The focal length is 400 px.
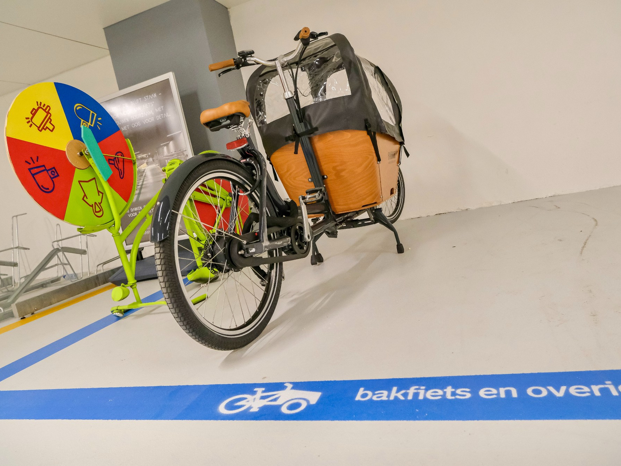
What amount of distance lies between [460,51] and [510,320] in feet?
9.71

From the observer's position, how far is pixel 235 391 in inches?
54.2

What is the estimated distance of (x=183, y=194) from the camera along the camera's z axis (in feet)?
5.09

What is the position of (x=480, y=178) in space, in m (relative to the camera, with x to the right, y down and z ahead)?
(1.58, -0.51, 3.77)

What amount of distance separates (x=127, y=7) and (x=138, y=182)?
1.75 metres

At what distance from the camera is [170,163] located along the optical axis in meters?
2.77

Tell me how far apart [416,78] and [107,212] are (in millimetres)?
2908

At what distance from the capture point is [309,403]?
3.95 ft

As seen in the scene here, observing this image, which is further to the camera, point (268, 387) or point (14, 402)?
point (14, 402)

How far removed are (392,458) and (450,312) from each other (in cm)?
82

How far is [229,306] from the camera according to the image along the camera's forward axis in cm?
209

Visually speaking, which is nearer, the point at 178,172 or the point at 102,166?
the point at 178,172

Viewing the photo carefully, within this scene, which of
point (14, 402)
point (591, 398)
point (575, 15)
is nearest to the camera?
point (591, 398)

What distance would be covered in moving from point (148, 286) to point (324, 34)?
2649mm

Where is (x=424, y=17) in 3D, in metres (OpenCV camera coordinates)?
(1.03, -1.95, 3.67)

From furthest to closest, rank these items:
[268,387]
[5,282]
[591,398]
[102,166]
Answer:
[5,282]
[102,166]
[268,387]
[591,398]

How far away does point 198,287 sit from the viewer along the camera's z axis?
9.94ft

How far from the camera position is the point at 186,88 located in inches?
161

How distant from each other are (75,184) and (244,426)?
1.85m

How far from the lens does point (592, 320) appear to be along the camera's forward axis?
134 centimetres

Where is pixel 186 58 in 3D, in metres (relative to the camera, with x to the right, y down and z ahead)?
(-1.23, -1.73, 4.00)

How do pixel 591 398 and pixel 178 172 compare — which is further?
pixel 178 172

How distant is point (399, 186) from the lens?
3.44 metres
